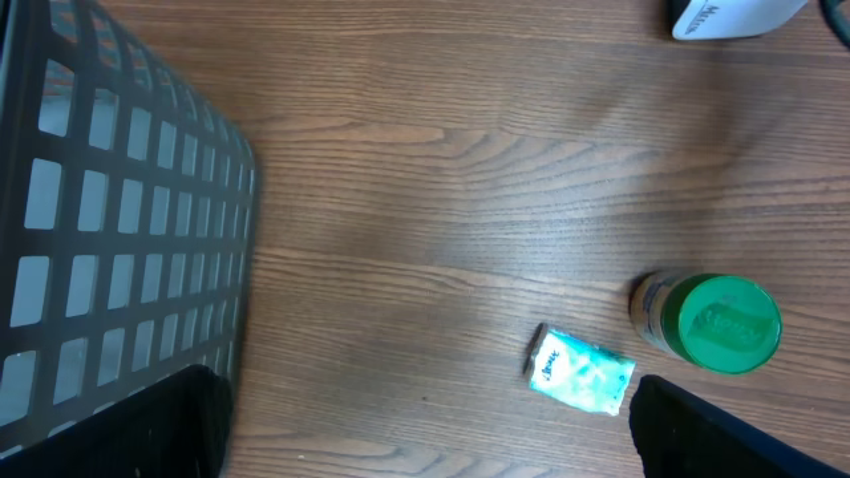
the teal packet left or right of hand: right
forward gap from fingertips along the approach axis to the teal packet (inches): 8
